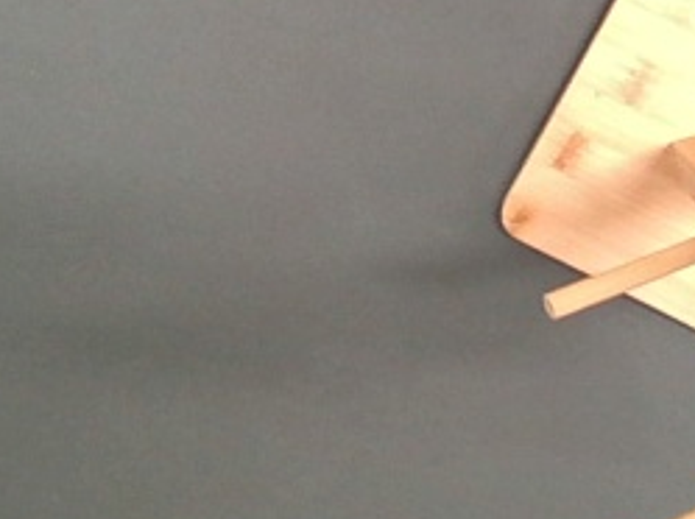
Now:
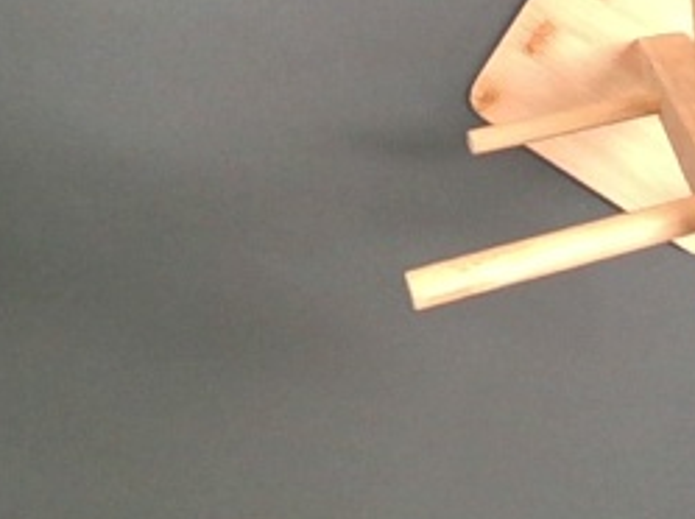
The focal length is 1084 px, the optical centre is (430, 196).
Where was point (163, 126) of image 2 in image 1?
[172, 279]
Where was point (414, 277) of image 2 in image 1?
out of view
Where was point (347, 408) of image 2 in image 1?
out of view
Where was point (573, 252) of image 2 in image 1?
out of view
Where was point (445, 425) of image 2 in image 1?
out of view
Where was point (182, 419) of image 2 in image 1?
out of view
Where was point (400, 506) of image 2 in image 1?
out of view
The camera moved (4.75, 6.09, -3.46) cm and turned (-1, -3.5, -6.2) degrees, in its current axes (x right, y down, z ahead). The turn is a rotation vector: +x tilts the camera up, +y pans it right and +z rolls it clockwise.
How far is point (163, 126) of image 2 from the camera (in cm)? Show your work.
Match in image 1: (172, 279)
Lens distortion: small
With the camera's turn undone = (172, 279) rotated by (1, 3.5, 6.2) degrees = (235, 235)
Disparity in y = 235 − 126 = 109 px
Pixels from centre = 235 − 196 = 39 px
Depth = (focal length × move down − pixels from centre × move ahead) / disparity = (1084 × 6.09 − 39 × (-3.46)) / 109 = (6601.56 − (-134.94)) / 109 = 6736.5 / 109 = 61.8 cm
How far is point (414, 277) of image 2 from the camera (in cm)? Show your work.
Match in image 1: out of view, so can't triangulate
Estimated depth ≈ 26.6 cm
